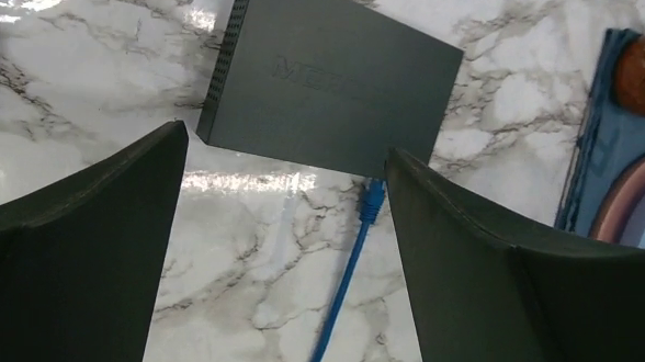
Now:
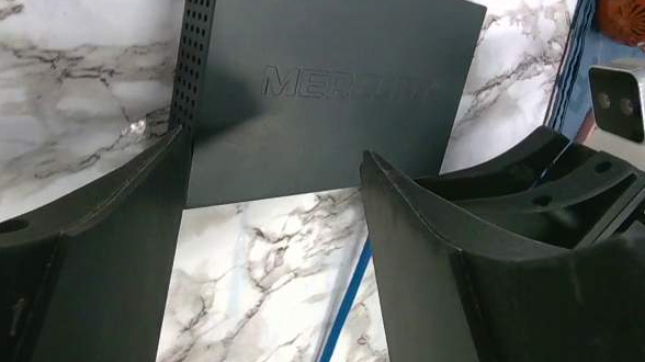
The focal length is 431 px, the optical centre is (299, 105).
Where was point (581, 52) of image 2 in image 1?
[600, 119]
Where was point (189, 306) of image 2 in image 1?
[246, 239]
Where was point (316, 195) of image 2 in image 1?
[351, 179]
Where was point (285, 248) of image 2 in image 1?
[323, 217]
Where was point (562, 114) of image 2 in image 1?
[583, 174]
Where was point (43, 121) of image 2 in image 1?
[187, 70]
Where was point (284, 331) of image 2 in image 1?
[313, 295]
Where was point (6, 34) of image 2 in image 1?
[180, 14]
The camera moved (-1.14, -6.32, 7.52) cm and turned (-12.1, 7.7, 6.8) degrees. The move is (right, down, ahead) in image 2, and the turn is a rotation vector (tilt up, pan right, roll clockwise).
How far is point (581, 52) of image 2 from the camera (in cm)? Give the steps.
Match in image 1: (600, 119)
Lens distortion: small
With the camera's turn undone = (600, 119) rotated by (12.1, -7.7, -6.8) degrees = (521, -1)
Parallax in x = 521 − 581 = -60 px
Pixels from centre = 521 − 299 = 222 px
Depth = (focal length × move right − pixels from centre × move ahead) ÷ parallax = (431 × (-1.14) − 222 × 7.52) ÷ (-60) = (-491.34 − 1669.44) ÷ (-60) = -2160.78 ÷ (-60) = 36.0 cm
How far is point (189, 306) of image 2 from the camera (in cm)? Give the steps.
Match in image 1: (246, 239)
Lens distortion: small
With the camera's turn undone = (246, 239) rotated by (12.1, -7.7, -6.8) degrees = (200, 155)
Parallax in y = 155 − 306 = -151 px
Pixels from centre = 155 − 105 = 50 px
Depth = (focal length × move down − pixels from centre × move ahead) ÷ parallax = (431 × (-6.32) − 50 × 7.52) ÷ (-151) = (-2723.92 − 376) ÷ (-151) = -3099.92 ÷ (-151) = 20.5 cm
